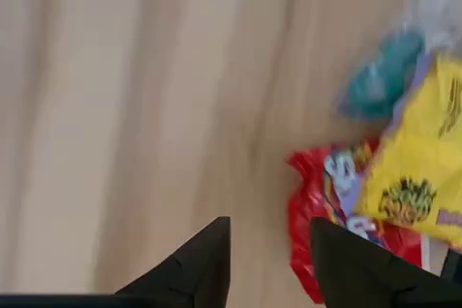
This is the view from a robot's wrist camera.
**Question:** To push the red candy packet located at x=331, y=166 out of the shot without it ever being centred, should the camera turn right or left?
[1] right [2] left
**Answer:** 2

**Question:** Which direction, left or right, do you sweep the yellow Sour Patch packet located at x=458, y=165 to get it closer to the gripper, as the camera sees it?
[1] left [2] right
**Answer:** 1

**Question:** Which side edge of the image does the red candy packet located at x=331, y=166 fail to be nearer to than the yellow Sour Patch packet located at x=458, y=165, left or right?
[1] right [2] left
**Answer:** 1

